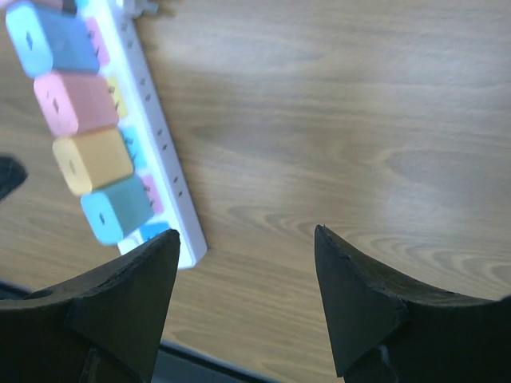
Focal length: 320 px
Operator: Determine how far the end effector tips are from the power strip. Give it in centimetres. A rough figure will do.
Robot: 19 cm
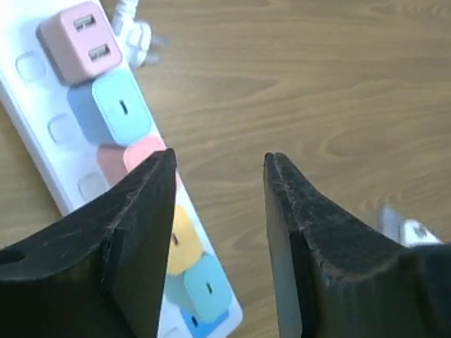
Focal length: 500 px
Operator: Determine how far the end effector tips are from the power strip located at x=0, y=3. Give it in centimetres. A rough figure will do.
Robot: 21 cm
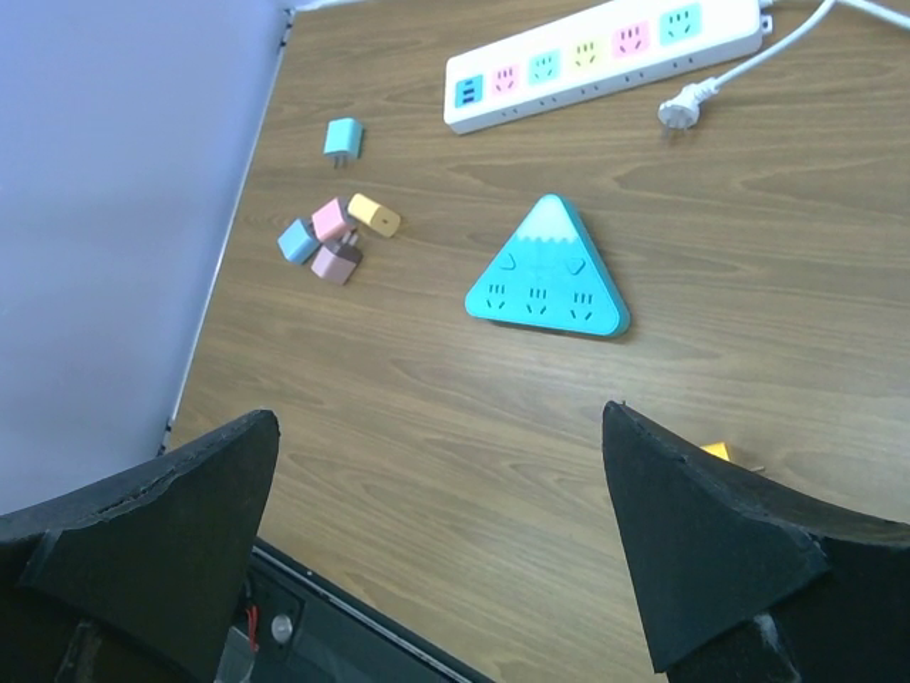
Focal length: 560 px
Operator: Determine how far the end effector tips are from the triangle. Give it in centimetres. A rough figure will do.
Robot: 36 cm
